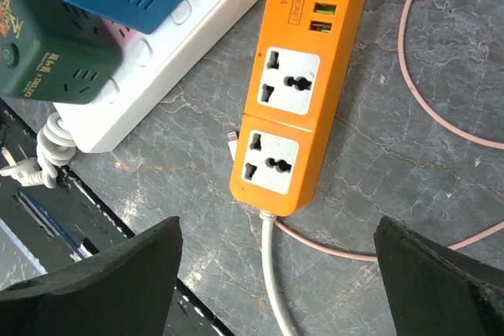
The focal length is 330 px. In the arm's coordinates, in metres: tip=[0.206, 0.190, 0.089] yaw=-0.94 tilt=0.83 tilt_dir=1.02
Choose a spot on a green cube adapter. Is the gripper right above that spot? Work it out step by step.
Green cube adapter: pixel (49, 51)
Where the gripper would land: (327, 195)
Error right in the image ≈ -0.148 m
Error up in the image ≈ 0.089 m
Image right, in the arm's axes = (cos(yaw), sin(yaw)) = (cos(-0.94), sin(-0.94)) = (0.590, -0.808)
Image up, in the arm's axes = (-sin(yaw), cos(yaw)) = (0.808, 0.590)
Move = error right × image right + error up × image up = -0.148 × (0.590, -0.808) + 0.089 × (0.808, 0.590) = (-0.015, 0.172) m
Target = tip + move = (0.206, 0.190) + (-0.015, 0.172) = (0.191, 0.362) m
Distance to move = √((-0.015)² + 0.172²) = 0.173 m
Lined up (within 0.02 m)? 0.173 ≥ 0.02, so no
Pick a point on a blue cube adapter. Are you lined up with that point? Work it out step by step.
Blue cube adapter: pixel (140, 14)
Where the gripper would land: (327, 195)
Error right in the image ≈ -0.106 m
Error up in the image ≈ 0.114 m
Image right, in the arm's axes = (cos(yaw), sin(yaw)) = (cos(-0.94), sin(-0.94)) = (0.590, -0.808)
Image up, in the arm's axes = (-sin(yaw), cos(yaw)) = (0.808, 0.590)
Move = error right × image right + error up × image up = -0.106 × (0.590, -0.808) + 0.114 × (0.808, 0.590) = (0.030, 0.153) m
Target = tip + move = (0.206, 0.190) + (0.030, 0.153) = (0.236, 0.343) m
Distance to move = √(0.030² + 0.153²) = 0.156 m
Lined up (within 0.02 m)? 0.156 ≥ 0.02, so no
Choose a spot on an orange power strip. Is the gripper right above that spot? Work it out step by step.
Orange power strip: pixel (307, 34)
Where the gripper would land: (327, 195)
Error right in the image ≈ -0.004 m
Error up in the image ≈ 0.096 m
Image right, in the arm's axes = (cos(yaw), sin(yaw)) = (cos(-0.94), sin(-0.94)) = (0.590, -0.808)
Image up, in the arm's axes = (-sin(yaw), cos(yaw)) = (0.808, 0.590)
Move = error right × image right + error up × image up = -0.004 × (0.590, -0.808) + 0.096 × (0.808, 0.590) = (0.075, 0.060) m
Target = tip + move = (0.206, 0.190) + (0.075, 0.060) = (0.281, 0.250) m
Distance to move = √(0.075² + 0.060²) = 0.096 m
Lined up (within 0.02 m)? 0.096 ≥ 0.02, so no
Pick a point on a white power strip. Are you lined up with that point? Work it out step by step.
White power strip: pixel (165, 53)
Where the gripper would land: (327, 195)
Error right in the image ≈ -0.107 m
Error up in the image ≈ 0.096 m
Image right, in the arm's axes = (cos(yaw), sin(yaw)) = (cos(-0.94), sin(-0.94)) = (0.590, -0.808)
Image up, in the arm's axes = (-sin(yaw), cos(yaw)) = (0.808, 0.590)
Move = error right × image right + error up × image up = -0.107 × (0.590, -0.808) + 0.096 × (0.808, 0.590) = (0.014, 0.143) m
Target = tip + move = (0.206, 0.190) + (0.014, 0.143) = (0.220, 0.333) m
Distance to move = √(0.014² + 0.143²) = 0.144 m
Lined up (within 0.02 m)? 0.144 ≥ 0.02, so no
